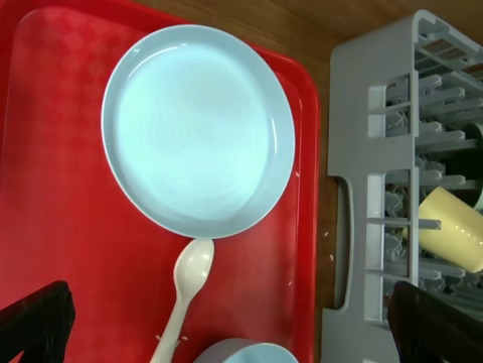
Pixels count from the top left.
Placing a thin print of this photo face up on a lightbox and looking down, which side would the cup appear on: left or right?
Right
Suppose the picture were reflected as in a mirror. Where would the cup sit relative to the gripper, right or left?
Left
